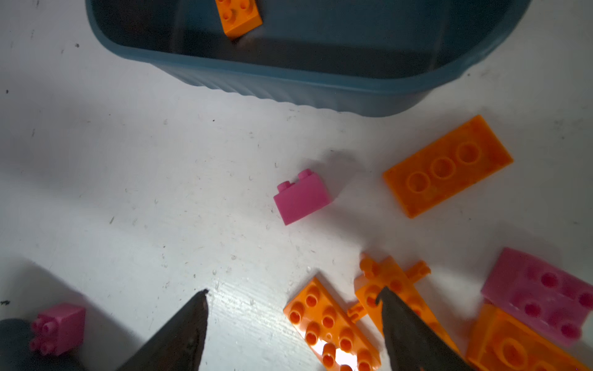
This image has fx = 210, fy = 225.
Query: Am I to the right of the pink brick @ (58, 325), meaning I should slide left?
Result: Yes.
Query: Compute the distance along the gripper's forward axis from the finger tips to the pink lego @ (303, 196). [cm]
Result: 5.0 centimeters.
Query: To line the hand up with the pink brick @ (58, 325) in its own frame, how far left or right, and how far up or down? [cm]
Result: 21.3 centimeters left, 10.6 centimeters down.
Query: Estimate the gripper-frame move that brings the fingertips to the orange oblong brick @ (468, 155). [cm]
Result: 10.6 centimeters right, 4.4 centimeters up, 5.7 centimeters forward.
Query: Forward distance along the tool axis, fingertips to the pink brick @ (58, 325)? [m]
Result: 0.054 meters.
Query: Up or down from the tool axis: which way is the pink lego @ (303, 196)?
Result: Up.
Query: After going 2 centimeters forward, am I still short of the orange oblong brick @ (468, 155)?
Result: Yes.
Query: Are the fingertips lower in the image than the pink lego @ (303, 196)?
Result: Yes.
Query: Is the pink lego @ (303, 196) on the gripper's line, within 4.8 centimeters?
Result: Yes.
